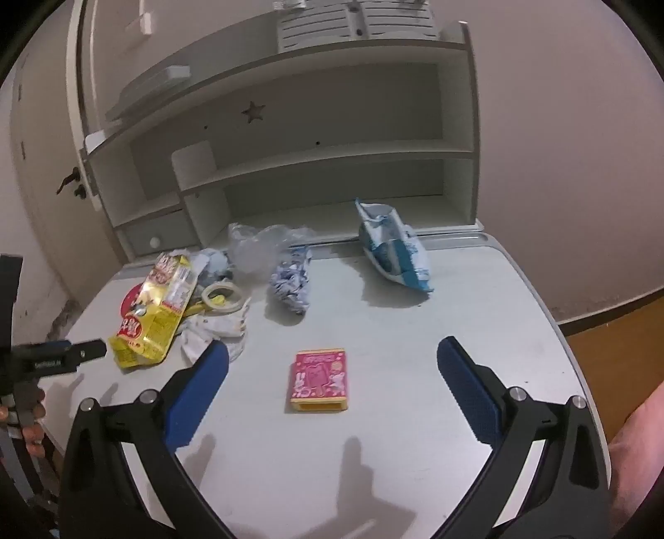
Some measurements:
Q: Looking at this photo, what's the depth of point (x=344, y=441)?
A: 16.7 centimetres
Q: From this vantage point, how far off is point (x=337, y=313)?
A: 28.1 centimetres
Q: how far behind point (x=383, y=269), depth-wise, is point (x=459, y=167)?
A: 9.2 centimetres
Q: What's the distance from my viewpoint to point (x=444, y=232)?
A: 37.4 centimetres
